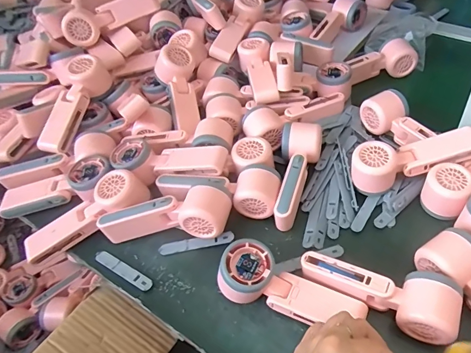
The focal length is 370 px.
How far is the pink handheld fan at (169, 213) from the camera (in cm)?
49.0
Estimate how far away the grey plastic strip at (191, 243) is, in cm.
48.7
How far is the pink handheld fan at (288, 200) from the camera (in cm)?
52.0
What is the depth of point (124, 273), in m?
0.462
